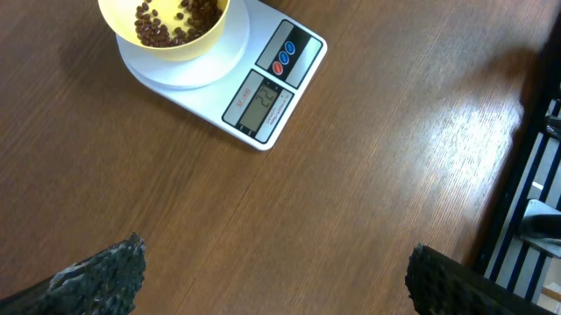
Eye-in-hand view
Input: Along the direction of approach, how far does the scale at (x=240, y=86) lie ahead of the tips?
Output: Something like 0.243 meters.
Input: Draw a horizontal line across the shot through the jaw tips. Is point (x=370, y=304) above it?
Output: No.
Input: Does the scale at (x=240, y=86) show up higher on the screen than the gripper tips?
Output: Yes.
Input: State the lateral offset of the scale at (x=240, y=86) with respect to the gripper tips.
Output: Something like 0.044 meters left.
